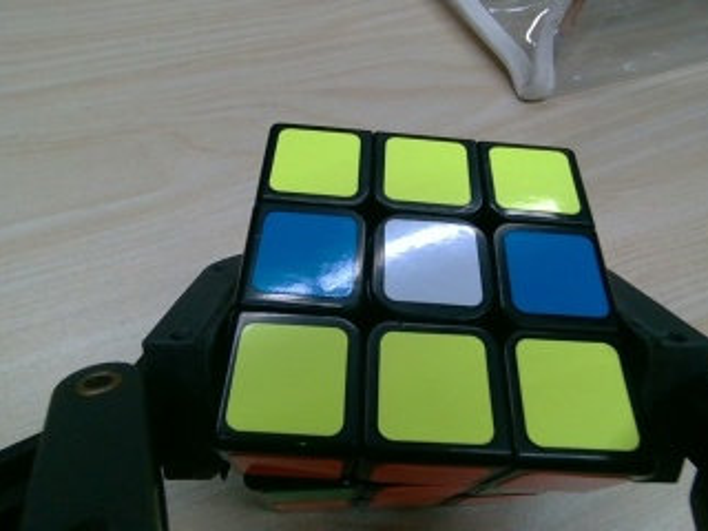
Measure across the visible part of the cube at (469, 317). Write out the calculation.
Real size ≈ 5.3 cm
Endpoints: (233, 317), (618, 317)
Size in pixels = 618 - 233 = 385 px
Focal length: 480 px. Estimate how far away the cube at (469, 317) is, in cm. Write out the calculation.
Depth = focal length * real size / size in pixels = 480 * 5.3 / 385 = 6.6 cm
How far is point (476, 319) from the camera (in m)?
0.066
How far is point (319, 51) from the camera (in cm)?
19.0
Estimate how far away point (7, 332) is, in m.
0.122
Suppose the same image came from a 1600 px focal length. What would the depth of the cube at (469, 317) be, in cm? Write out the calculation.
Depth = focal length * real size / size in pixels = 1600 * 5.3 / 385 = 22.0 cm
